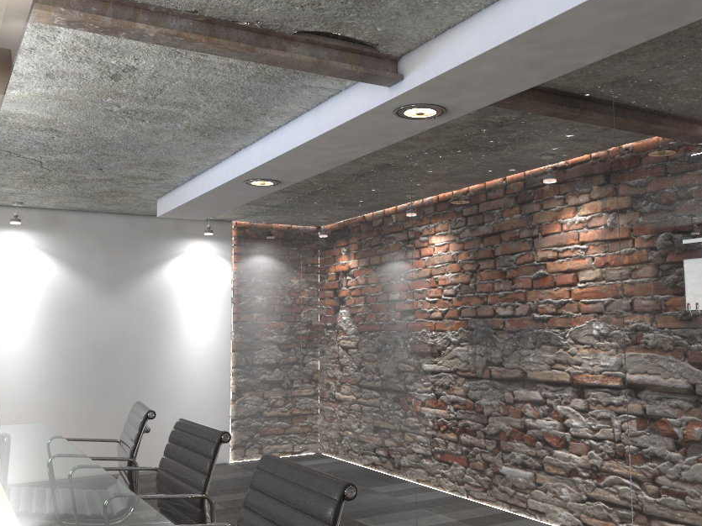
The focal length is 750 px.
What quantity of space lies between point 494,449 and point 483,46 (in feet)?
6.62

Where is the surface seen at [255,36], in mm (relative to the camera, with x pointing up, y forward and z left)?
(746, 2448, 315)

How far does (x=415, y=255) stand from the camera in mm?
4179

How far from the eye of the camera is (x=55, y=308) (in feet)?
19.9

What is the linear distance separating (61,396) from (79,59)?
4.00 meters

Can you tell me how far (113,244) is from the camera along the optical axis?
20.7ft

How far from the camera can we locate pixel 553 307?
3218 mm

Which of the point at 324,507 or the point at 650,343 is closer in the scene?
the point at 324,507

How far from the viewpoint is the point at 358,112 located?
2960mm

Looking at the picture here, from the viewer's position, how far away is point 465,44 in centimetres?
236

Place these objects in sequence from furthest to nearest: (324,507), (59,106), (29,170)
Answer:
(29,170)
(59,106)
(324,507)

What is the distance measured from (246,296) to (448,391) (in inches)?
117

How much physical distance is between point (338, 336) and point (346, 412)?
19.4 inches

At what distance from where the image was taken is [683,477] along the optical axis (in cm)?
263

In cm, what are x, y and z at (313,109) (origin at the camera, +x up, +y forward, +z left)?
(69, 333, 17)

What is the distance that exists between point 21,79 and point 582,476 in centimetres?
275

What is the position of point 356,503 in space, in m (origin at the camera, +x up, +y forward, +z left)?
(-1.49, 4.67, -0.03)

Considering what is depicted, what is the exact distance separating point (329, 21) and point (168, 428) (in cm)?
483

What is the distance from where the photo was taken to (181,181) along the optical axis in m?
4.98

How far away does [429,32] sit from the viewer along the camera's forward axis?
246 centimetres

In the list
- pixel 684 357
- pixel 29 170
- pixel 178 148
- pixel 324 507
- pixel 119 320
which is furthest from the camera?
pixel 119 320

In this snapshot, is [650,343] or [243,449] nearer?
[650,343]

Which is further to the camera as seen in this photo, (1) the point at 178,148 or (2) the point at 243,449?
(2) the point at 243,449
